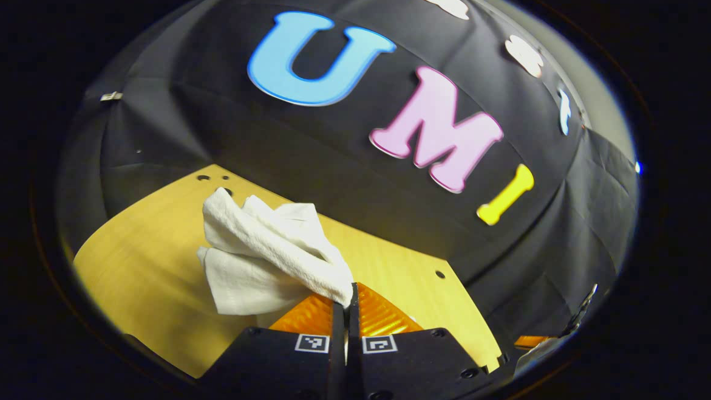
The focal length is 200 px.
Judging by eye, the black cloth wall near column 336, row 175 is 56.8 centimeters from the camera.
Judging by eye, the white trousers near column 263, row 248 are 10.7 centimeters from the camera.
Judging by eye, the spot at pixel column 214, row 278 is 10.3 centimeters from the camera.
Judging by eye, the spot at pixel column 426, row 254 is 80.4 centimeters from the camera.
Judging by eye, the spot at pixel column 467, row 147 is 49.2 centimeters from the camera.
Judging by eye, the spot at pixel column 507, row 131 is 44.7 centimeters from the camera.
In camera coordinates, the spot at pixel column 328, row 275 has a depth of 10.7 centimeters.
A straight line from the black cloth wall near column 336, row 175 to the white trousers near column 263, row 248 would be 47.6 centimeters long.
